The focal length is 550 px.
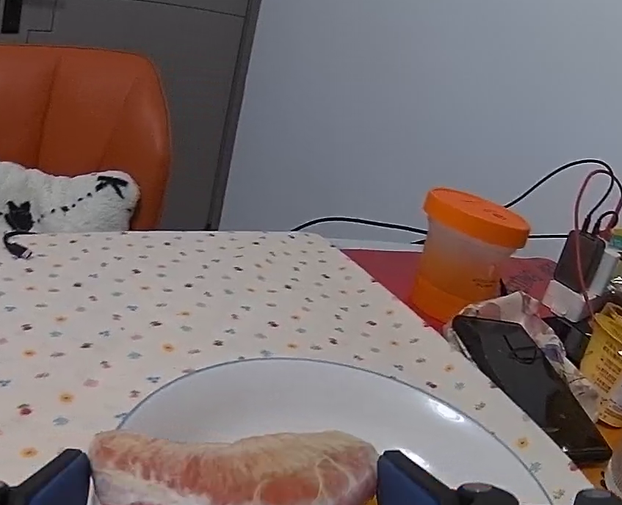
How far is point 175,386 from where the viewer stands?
241 millimetres

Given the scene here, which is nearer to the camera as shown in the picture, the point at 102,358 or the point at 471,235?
the point at 102,358

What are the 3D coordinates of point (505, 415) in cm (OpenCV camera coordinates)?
(13.3, 10.4, 33.8)

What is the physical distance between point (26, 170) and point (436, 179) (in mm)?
775

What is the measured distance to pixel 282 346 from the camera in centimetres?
37.3

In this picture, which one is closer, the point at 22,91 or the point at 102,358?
the point at 102,358

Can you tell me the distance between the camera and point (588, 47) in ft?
2.597

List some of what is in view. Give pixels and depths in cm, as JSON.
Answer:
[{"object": "plate", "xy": [315, 390], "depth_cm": 28.2}, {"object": "peeled pink pomelo segment", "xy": [234, 500], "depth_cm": 11.2}]

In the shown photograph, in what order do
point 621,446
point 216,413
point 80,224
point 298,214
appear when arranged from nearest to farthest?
1. point 216,413
2. point 621,446
3. point 80,224
4. point 298,214

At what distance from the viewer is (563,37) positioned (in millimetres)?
830

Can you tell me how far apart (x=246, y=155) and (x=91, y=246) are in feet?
4.419

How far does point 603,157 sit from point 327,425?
0.739m

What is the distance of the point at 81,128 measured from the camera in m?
0.824

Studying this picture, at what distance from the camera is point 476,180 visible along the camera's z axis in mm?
1022

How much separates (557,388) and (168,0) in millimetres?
1570

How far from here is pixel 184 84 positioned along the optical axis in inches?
65.94

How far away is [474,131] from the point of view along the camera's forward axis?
3.341 ft

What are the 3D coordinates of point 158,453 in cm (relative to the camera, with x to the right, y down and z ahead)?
(-3.7, 4.9, 12.3)
